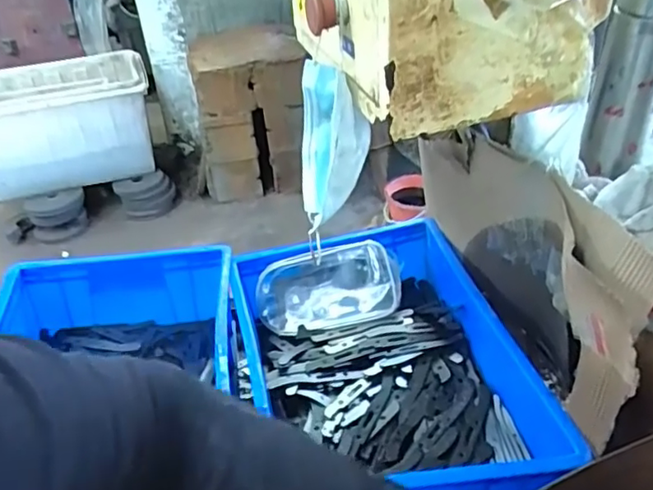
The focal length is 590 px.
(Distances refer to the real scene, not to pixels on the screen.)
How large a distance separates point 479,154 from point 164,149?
176.5 cm

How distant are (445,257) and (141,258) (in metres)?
0.426

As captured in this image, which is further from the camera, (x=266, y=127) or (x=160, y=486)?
(x=266, y=127)

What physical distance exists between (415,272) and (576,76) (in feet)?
1.367

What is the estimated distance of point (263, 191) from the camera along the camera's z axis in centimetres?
224.4

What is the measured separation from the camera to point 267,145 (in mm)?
2133

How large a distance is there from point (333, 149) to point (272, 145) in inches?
66.93

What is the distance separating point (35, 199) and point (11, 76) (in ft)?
1.475

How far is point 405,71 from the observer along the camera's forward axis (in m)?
0.465

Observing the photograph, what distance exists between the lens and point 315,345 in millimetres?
766

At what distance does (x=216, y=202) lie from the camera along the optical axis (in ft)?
7.502

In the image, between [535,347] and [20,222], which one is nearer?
[535,347]

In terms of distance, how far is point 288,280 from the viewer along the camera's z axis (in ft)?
2.712

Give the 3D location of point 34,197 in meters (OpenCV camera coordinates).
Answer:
(-1.034, -0.168, 2.087)

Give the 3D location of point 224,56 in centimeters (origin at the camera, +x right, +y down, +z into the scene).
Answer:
(-34.0, -63.1, 197.0)

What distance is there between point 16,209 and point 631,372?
84.43 inches

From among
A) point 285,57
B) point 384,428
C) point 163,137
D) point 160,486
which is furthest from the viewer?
point 163,137

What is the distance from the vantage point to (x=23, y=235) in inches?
85.46

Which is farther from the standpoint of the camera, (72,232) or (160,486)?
(72,232)

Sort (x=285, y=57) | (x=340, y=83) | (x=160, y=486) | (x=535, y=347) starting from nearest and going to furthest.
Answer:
(x=160, y=486), (x=340, y=83), (x=535, y=347), (x=285, y=57)

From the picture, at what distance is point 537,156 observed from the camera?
0.573 meters

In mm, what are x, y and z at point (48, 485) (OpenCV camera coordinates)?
(-101, 88, 215)

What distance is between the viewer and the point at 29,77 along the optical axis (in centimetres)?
210.2
